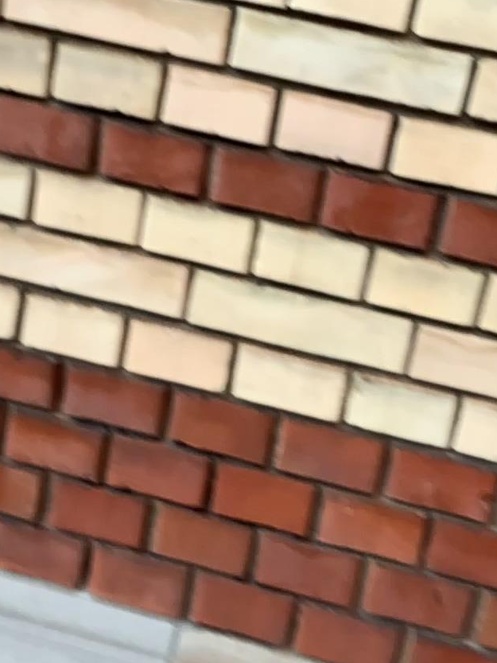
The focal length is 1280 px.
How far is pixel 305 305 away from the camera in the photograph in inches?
53.8

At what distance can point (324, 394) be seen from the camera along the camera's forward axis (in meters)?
1.39

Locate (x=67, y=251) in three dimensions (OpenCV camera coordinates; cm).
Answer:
(-20, -9, 140)

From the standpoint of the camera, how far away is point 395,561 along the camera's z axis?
56.6 inches

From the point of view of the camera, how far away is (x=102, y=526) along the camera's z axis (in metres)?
1.50

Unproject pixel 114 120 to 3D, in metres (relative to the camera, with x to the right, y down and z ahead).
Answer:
(-0.14, -0.22, 1.34)

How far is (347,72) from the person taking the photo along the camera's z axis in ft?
4.21

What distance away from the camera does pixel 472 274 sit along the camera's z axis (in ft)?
4.33

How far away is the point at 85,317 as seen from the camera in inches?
56.0

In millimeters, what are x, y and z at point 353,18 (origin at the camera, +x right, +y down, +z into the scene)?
(105, -313, 1264)

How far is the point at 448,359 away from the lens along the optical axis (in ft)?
4.45

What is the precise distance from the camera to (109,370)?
1434mm
